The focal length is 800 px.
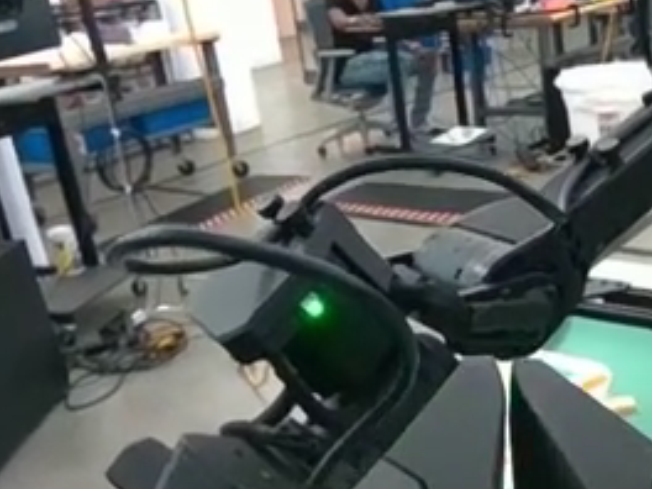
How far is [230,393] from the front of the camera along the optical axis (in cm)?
274.5

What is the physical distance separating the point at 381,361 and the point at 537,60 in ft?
17.31

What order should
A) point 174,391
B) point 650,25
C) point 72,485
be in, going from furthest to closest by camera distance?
point 650,25 > point 174,391 > point 72,485

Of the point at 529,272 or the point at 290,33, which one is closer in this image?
the point at 529,272

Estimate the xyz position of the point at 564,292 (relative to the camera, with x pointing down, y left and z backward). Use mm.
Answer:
(26, -127, -412)

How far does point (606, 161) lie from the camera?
42.9 cm

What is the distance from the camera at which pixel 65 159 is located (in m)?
3.67

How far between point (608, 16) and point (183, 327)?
338.9 cm

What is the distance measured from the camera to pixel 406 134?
16.445ft

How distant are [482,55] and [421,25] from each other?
58.1 cm

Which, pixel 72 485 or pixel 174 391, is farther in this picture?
pixel 174 391

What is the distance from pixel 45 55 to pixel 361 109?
2.16 m

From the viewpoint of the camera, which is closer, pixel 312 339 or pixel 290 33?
pixel 312 339

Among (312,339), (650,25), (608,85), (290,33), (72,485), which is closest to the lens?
(312,339)

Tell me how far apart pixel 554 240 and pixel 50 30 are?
3408mm

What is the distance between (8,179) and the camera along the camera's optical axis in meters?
3.73

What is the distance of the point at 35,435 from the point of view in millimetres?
2717

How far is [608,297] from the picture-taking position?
0.90 meters

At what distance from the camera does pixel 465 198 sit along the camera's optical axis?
4.32 m

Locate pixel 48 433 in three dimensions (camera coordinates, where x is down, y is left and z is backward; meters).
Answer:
(0.614, 0.887, -2.721)

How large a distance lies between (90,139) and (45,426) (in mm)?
1666

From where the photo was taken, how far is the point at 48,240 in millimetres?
3897

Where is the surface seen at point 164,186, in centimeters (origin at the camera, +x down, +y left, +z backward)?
(-33.8, 92.2, -484.8)
